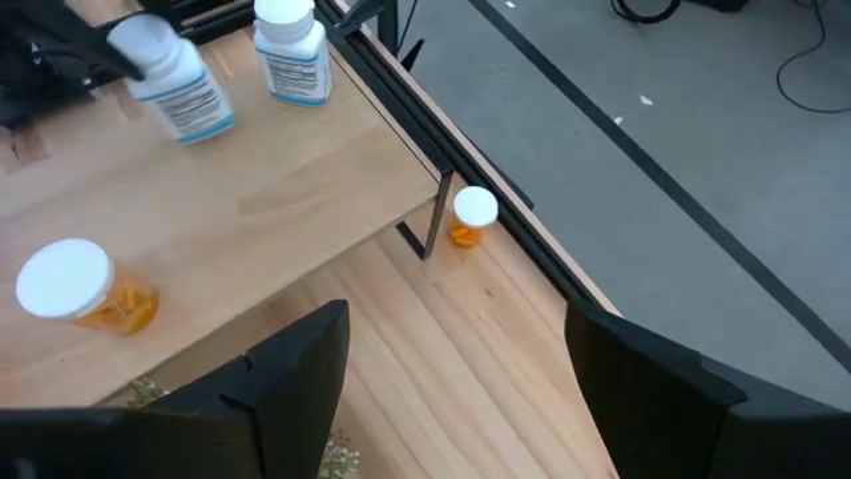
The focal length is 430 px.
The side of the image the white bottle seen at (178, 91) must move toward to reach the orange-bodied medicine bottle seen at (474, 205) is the right.
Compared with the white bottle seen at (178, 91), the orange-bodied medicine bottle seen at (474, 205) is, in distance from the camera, farther.
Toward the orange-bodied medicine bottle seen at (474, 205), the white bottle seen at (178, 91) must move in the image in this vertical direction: down.
